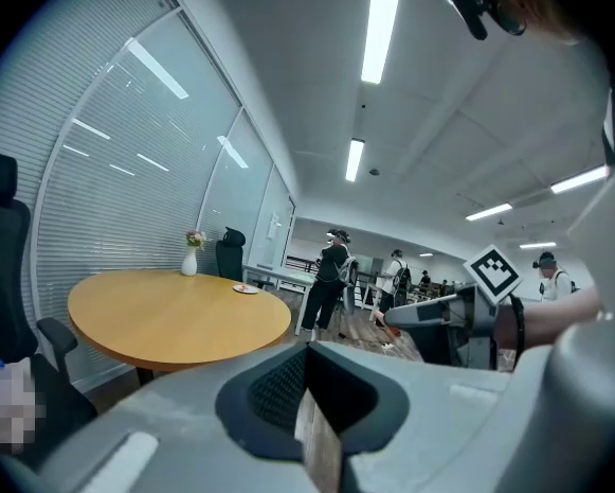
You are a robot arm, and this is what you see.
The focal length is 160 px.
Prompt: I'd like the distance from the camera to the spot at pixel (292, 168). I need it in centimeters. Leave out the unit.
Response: 321.8

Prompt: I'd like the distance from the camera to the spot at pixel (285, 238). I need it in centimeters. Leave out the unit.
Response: 400.5

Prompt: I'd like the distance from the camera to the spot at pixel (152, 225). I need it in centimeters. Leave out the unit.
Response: 79.6

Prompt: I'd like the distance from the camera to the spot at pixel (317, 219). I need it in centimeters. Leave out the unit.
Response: 427.9

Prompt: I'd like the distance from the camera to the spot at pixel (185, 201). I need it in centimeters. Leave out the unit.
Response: 103.7

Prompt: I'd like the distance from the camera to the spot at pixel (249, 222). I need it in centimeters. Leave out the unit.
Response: 208.9

